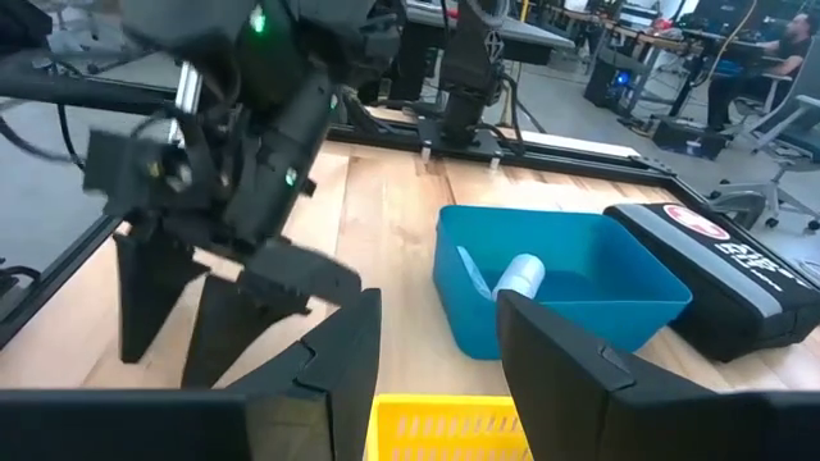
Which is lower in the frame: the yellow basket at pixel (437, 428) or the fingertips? the yellow basket at pixel (437, 428)
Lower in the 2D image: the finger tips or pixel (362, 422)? pixel (362, 422)
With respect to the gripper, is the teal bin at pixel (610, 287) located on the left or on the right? right
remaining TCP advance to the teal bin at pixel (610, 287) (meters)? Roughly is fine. ~0.26m
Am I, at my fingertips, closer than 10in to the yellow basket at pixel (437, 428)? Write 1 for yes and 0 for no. 1
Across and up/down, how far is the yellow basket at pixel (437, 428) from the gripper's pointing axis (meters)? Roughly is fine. 0.01m to the right; 0.12m down
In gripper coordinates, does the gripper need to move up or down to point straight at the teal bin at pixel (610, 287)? down
